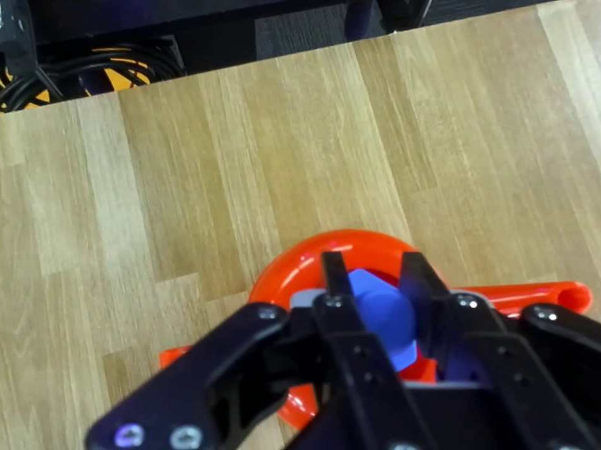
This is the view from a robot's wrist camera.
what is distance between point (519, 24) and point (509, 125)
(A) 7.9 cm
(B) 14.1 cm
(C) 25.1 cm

A

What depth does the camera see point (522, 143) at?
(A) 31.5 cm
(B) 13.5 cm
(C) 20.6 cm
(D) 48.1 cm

A

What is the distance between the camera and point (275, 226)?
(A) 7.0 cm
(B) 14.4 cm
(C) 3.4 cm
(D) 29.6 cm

D

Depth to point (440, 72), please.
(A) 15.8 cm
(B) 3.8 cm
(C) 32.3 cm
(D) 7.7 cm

C

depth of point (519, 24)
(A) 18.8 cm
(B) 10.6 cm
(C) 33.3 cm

C

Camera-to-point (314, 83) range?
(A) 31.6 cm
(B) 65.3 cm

A

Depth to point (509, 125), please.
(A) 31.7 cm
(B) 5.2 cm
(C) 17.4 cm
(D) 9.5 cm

A

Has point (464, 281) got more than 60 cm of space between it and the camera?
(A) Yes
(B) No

B

